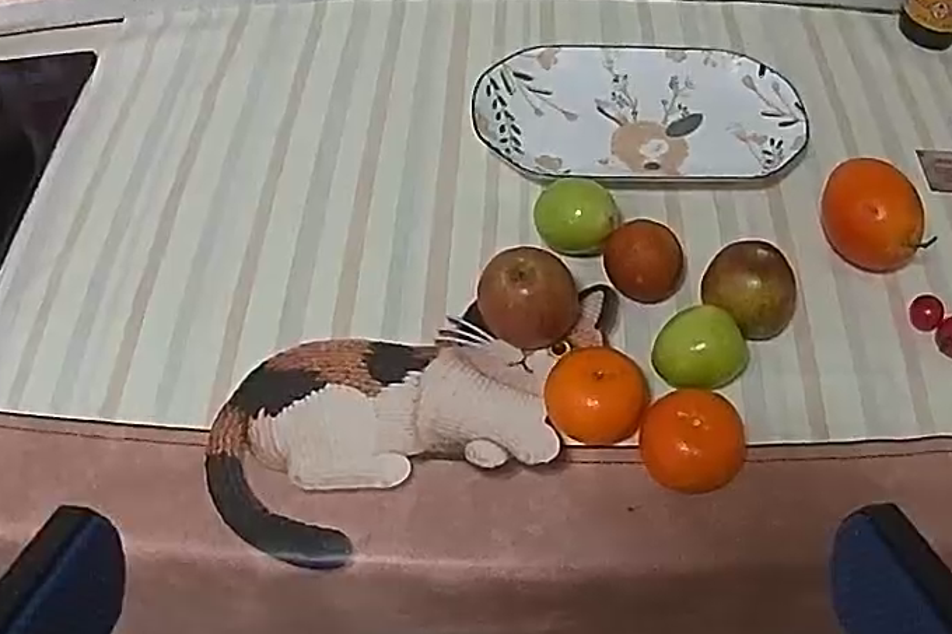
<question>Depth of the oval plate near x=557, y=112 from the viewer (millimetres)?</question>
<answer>Approximately 712 mm.</answer>
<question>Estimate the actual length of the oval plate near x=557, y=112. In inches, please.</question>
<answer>close to 11.1 in</answer>
